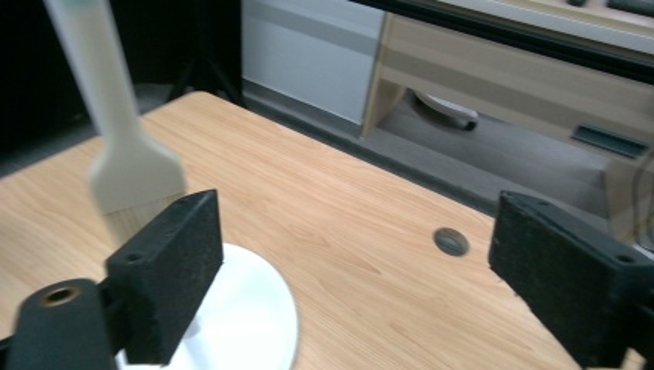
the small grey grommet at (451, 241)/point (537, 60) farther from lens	point (537, 60)
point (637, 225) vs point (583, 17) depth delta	36.5 centimetres
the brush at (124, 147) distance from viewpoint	16.5 centimetres
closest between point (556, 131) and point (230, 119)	point (230, 119)
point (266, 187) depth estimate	49.2 centimetres
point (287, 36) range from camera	159.2 centimetres
